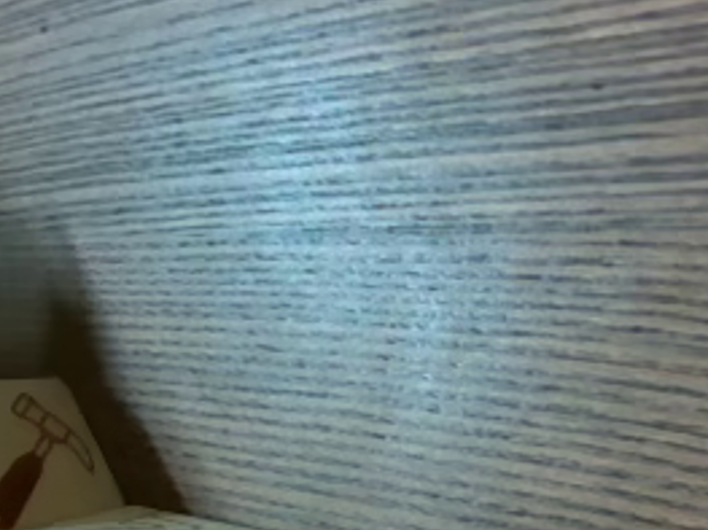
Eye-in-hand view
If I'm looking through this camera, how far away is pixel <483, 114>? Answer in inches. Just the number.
4.4
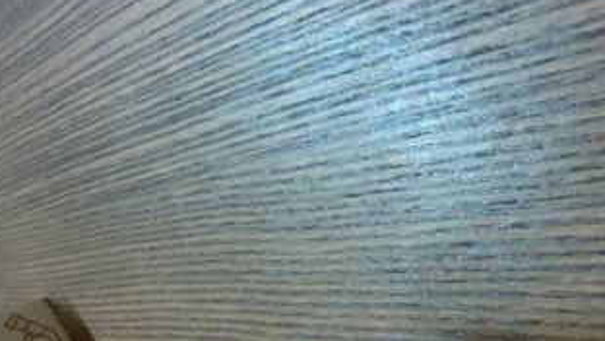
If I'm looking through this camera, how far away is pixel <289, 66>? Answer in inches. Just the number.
4.4
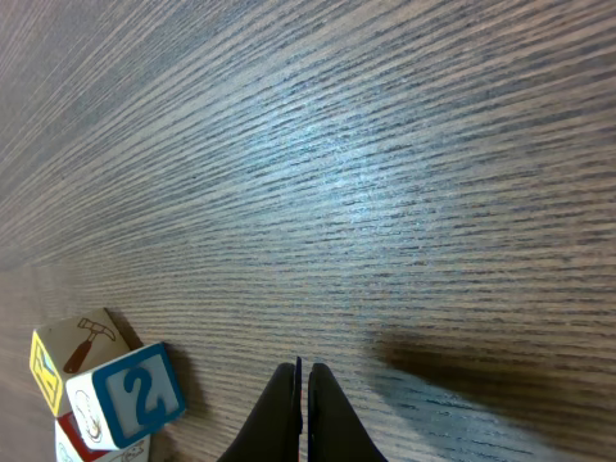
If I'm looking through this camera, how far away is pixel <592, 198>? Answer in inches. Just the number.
2.7
